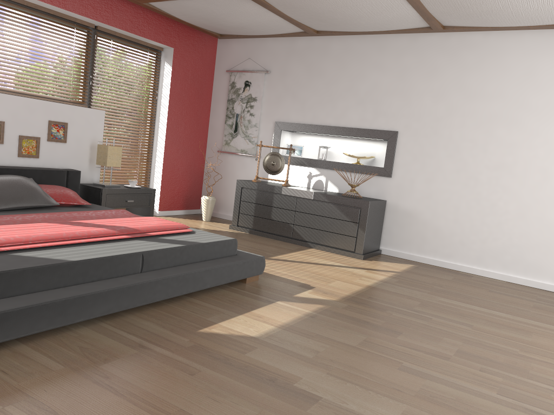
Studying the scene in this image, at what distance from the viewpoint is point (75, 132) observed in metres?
4.85

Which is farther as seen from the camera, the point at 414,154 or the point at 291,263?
the point at 414,154

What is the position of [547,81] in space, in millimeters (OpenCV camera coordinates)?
(2531, -1176, 4484)

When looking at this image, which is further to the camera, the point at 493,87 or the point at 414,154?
the point at 414,154

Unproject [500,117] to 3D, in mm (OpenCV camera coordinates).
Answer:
(2191, -884, 4711)

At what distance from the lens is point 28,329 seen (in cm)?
209

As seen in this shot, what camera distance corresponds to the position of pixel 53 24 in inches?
190

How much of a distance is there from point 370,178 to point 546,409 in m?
3.55

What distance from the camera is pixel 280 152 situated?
6105 mm

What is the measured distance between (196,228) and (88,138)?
152 cm

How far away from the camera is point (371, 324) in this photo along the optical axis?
2.95m

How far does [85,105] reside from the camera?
5246 millimetres

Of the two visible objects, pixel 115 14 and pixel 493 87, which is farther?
pixel 115 14

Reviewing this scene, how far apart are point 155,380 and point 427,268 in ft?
11.7

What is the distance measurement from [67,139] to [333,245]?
291cm

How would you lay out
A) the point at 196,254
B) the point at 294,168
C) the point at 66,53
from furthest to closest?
the point at 294,168
the point at 66,53
the point at 196,254

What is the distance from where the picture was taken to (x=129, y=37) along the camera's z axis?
552cm

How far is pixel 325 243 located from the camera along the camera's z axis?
514 centimetres

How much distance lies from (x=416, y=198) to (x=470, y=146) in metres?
0.75

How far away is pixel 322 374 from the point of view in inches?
85.7

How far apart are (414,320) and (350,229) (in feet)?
6.30

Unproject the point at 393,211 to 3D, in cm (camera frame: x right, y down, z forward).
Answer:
(128, 4, 531)

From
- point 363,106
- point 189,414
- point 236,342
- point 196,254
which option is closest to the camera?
point 189,414
